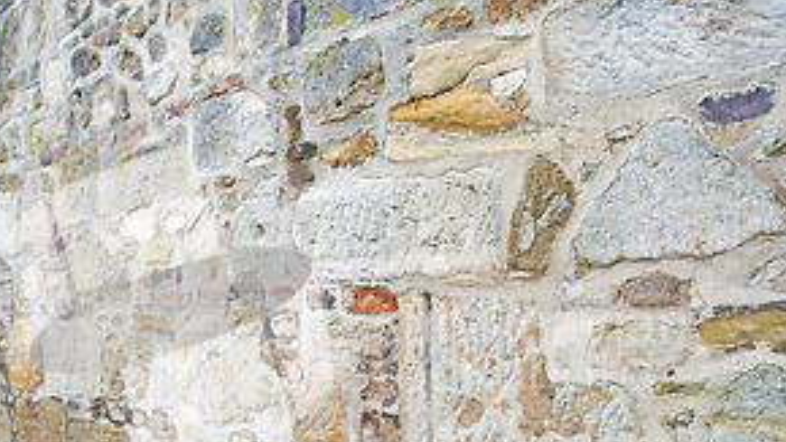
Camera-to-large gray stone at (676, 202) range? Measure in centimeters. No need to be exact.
107cm
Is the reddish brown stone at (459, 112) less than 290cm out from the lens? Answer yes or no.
Yes
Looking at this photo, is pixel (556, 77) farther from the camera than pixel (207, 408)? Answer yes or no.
No
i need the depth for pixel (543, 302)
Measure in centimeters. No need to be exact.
119cm
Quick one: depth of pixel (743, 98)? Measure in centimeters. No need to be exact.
103cm
